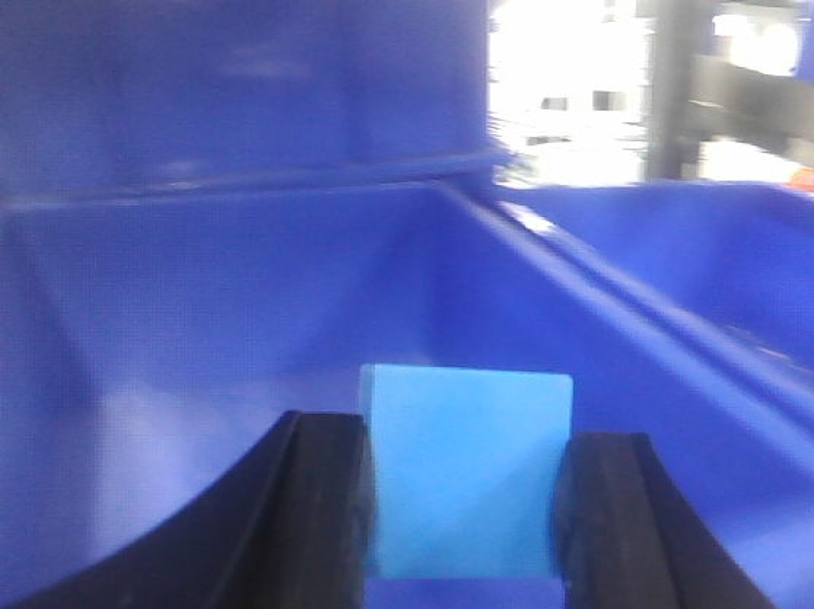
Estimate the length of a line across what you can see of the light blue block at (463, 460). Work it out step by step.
Actual size ≈ 3.4 cm
Edges: (458, 576), (467, 370)
Size in pixels = √((467 - 458)² + (576 - 370)²) = 206 px
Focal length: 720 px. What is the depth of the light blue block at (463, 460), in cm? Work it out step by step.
Depth = focal length × actual size / size in pixels = 720 × 3.4 / 206 = 11.9 cm
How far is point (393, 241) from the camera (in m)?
0.594
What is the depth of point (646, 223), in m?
0.711
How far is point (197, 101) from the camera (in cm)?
52.6
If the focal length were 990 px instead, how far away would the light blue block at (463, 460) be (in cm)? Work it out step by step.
Depth = focal length × actual size / size in pixels = 990 × 3.4 / 206 = 16.3 cm
